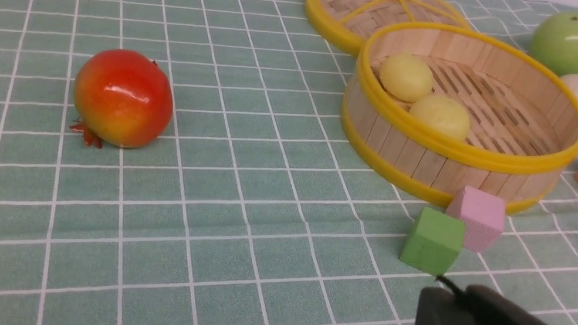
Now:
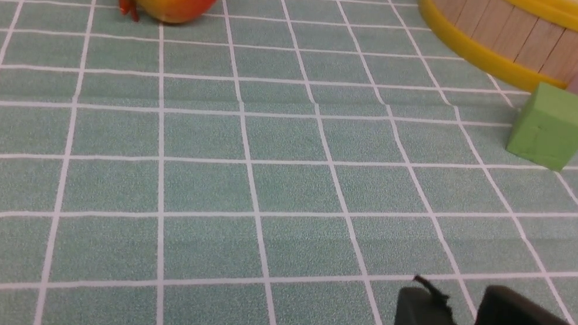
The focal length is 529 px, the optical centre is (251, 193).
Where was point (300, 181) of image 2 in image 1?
[232, 301]
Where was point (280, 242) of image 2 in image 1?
out of view
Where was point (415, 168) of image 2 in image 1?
[325, 282]
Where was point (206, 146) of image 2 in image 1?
[157, 272]
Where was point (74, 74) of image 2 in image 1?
[48, 207]
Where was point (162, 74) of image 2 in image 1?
[122, 202]
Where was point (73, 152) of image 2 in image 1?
[48, 286]
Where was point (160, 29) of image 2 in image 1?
[120, 154]
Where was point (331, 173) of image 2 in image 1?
[257, 291]
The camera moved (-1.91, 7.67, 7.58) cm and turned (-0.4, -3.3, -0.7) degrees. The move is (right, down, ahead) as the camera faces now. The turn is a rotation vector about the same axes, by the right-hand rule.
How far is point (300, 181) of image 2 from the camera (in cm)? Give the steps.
Same point in image 1: (232, 301)
Lens distortion: small
Corrected for the turn = (232, 301) rotated by (0.4, 3.3, 0.7) degrees = (261, 297)
Shift in y = 297 - 181 = 116 px
Pixels from centre = 297 - 193 = 104 px
Depth = (focal length * move down - pixels from centre * move ahead) / shift = (529 * 7.67 - 104 * 7.58) / 116 = (4057.43 - 788.32) / 116 = 3269.11 / 116 = 28.2 cm
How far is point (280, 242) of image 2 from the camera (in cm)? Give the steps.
Same point in image 1: out of view, so can't triangulate
Depth ≈ 25.4 cm
